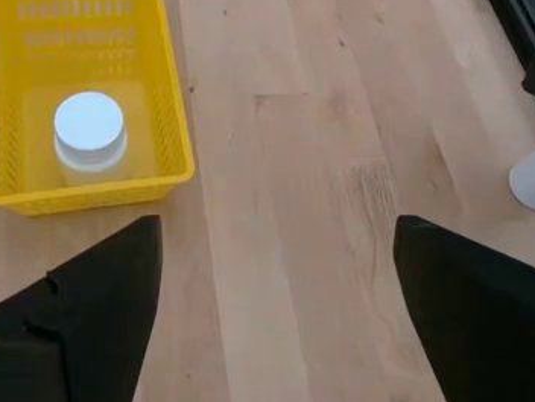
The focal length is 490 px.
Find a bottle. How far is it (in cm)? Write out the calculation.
Location: (90, 119)
Opposite edges: (88, 91), (93, 181)
Size in pixels = √((93 - 88)² + (181 - 91)²) = 90 px
Actual size ≈ 4.8 cm
Distance = focal length × actual size / size in pixels = 490 × 4.8 / 90 = 26.1 cm
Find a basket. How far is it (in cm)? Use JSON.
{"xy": [72, 32], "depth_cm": 34.2}
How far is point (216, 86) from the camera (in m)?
0.371
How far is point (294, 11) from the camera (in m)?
0.421
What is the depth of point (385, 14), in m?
0.439
